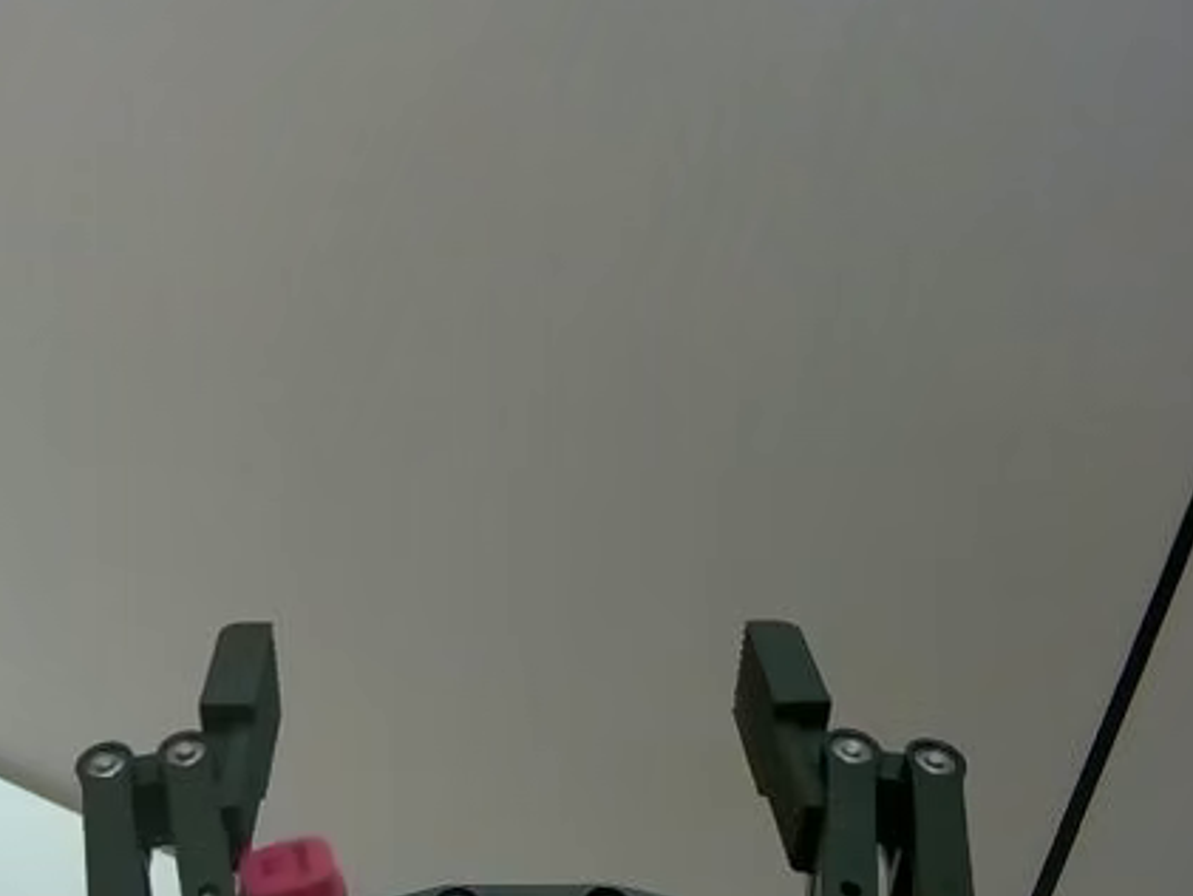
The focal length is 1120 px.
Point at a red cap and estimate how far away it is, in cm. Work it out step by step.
Pixel: (290, 883)
Opposite edges: (238, 886), (342, 875)
Span in the image = sqrt((342 - 238)**2 + (886 - 875)**2) = 105 px
Physical span ~ 1.2 cm
Distance from the camera = focal length * physical span / span in the image = 1120 * 1.2 / 105 = 12.8 cm
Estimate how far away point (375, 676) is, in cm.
33.4
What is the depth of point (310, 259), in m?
0.315
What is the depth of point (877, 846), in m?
0.141
